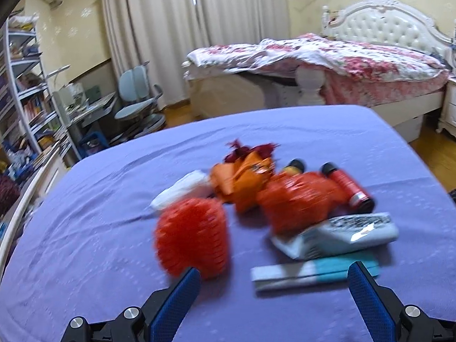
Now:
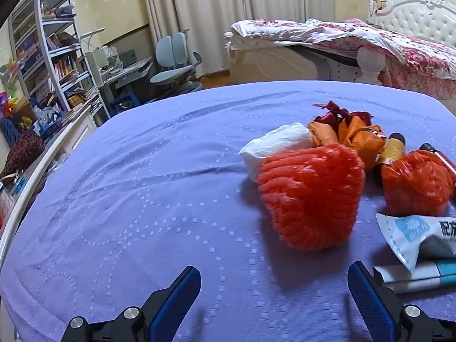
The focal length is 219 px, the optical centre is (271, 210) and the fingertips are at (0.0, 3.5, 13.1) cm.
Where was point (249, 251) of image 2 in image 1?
[158, 282]
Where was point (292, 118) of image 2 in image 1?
[209, 159]
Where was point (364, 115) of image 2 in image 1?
[264, 148]
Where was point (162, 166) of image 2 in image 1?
[108, 215]
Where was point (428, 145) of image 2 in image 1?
[328, 164]
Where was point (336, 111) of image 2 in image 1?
[238, 149]
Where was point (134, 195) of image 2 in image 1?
[89, 242]
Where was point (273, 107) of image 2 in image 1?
[196, 150]
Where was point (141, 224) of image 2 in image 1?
[93, 265]
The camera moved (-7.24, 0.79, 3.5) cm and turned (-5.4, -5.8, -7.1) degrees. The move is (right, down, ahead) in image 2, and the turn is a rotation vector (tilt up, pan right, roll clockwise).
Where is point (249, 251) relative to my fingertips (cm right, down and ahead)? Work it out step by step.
Match in image 1: (158, 282)
Lens distortion: too large to triangulate
Depth ≈ 14.5 cm
Right of the camera = (x - centre x) × depth / focal length = (249 - 271) × 14.5 / 219 = -1.5 cm
Down from the camera = (y - centre y) × depth / focal length = (251 - 210) × 14.5 / 219 = 2.7 cm
Offset = (right, down, depth) - fingertips = (-1.5, 2.7, 14.5) - (0.0, 3.5, 13.1) = (-1.5, -0.8, 1.4) cm
Between the fingers? no
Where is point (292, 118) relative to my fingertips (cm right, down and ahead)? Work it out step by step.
Match in image 1: (209, 159)
Lens distortion: too large to triangulate
Depth ≈ 25.7 cm
Right of the camera ≈ 2.6 cm
Down from the camera ≈ -11.5 cm
Offset = (right, down, depth) - fingertips = (2.6, -11.5, 25.7) - (0.0, 3.5, 13.1) = (2.6, -15.0, 12.6) cm
Between the fingers? no
